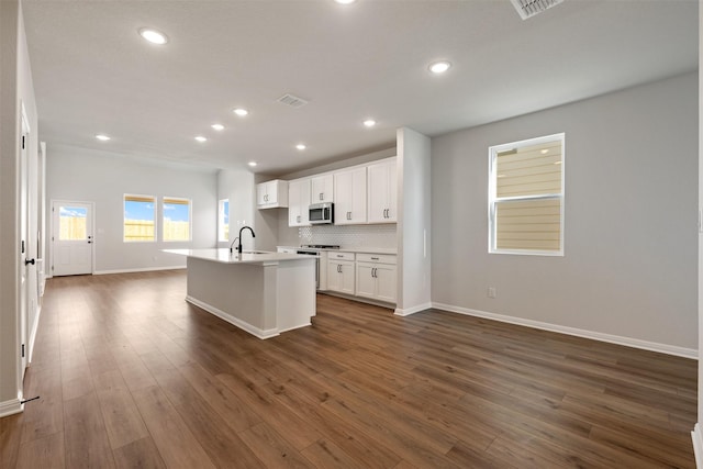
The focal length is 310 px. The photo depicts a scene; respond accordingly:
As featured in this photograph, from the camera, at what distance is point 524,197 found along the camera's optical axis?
3.97 metres

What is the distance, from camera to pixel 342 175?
18.7ft

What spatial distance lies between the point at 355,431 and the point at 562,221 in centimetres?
330

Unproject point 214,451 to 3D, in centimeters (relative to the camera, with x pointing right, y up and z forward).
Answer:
(-72, -114, 164)

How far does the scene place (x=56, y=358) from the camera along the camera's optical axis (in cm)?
281

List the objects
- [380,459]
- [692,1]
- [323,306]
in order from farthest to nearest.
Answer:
1. [323,306]
2. [692,1]
3. [380,459]

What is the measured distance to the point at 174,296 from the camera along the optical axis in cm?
554

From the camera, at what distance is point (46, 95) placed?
11.2ft

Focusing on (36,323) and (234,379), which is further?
(36,323)

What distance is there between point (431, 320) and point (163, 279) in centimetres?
639

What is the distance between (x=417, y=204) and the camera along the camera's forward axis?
4.61 metres

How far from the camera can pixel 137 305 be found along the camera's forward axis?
188 inches

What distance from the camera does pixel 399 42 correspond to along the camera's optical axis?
2.43 m

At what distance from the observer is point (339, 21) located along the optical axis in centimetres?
220

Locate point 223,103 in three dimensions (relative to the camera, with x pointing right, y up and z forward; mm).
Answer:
(-1477, 1508, 3605)

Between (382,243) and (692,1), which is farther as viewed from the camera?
(382,243)

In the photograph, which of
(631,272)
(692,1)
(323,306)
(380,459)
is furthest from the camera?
(323,306)

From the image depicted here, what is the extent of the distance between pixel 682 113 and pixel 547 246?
171 cm

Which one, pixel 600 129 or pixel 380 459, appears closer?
pixel 380 459

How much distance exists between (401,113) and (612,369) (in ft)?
10.9

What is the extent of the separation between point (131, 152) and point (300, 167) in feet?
10.6

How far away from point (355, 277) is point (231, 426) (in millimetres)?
3538

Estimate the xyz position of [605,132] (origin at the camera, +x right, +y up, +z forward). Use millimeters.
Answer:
(2709, 1088, 3328)
